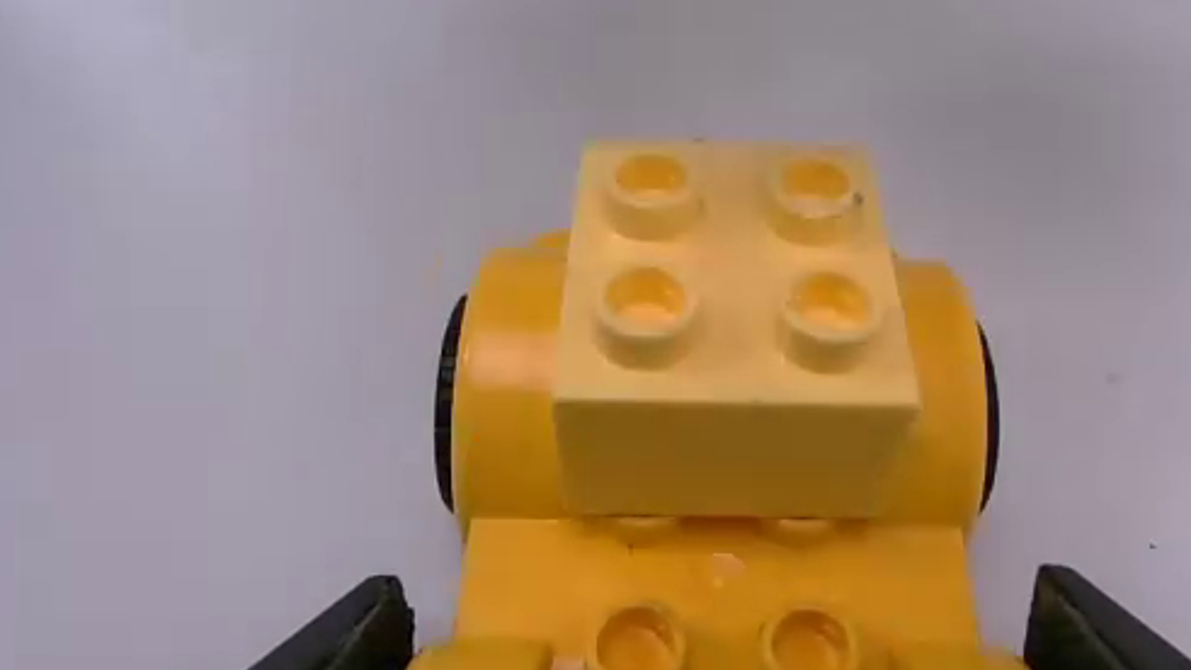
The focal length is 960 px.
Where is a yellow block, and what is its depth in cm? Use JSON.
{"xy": [731, 341], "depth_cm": 8.7}
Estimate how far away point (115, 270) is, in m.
0.143
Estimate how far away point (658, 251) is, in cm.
9.4
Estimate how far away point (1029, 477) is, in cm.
12.9
